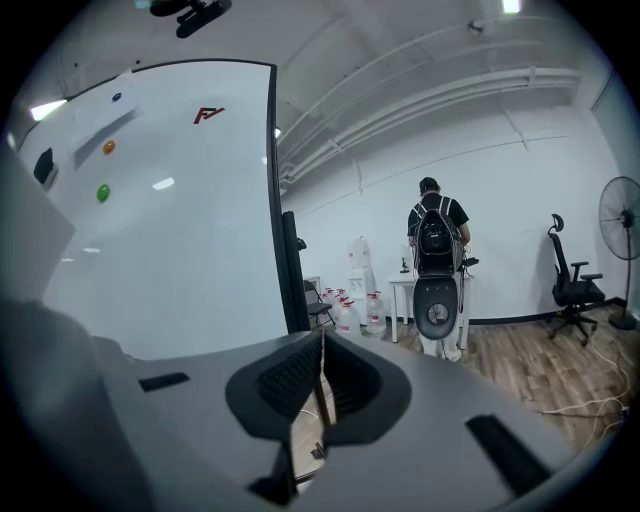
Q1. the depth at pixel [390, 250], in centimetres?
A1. 215.3 cm

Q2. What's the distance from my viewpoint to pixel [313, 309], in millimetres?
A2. 2217 mm

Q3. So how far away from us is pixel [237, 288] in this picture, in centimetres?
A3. 21.7 cm

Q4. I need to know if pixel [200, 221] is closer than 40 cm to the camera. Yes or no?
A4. Yes

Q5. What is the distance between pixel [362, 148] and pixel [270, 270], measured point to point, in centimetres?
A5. 297.2 cm

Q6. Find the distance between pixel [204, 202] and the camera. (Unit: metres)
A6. 0.203 m

